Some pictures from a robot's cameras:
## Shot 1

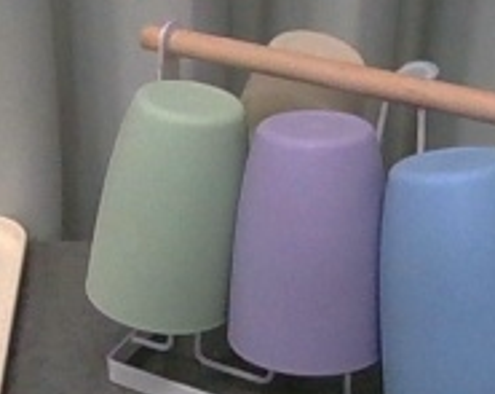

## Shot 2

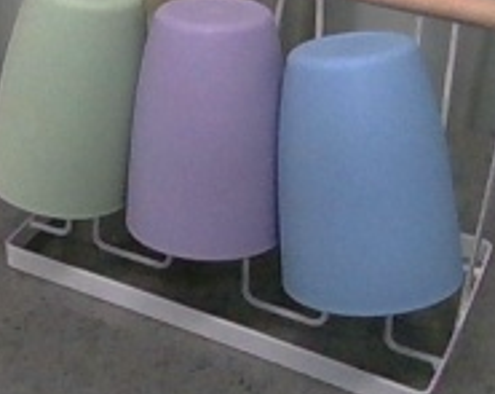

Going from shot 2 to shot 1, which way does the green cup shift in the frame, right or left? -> Right
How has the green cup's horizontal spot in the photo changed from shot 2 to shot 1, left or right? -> Right
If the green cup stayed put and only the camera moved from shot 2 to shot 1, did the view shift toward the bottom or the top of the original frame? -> The top
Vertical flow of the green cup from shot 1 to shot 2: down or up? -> Up
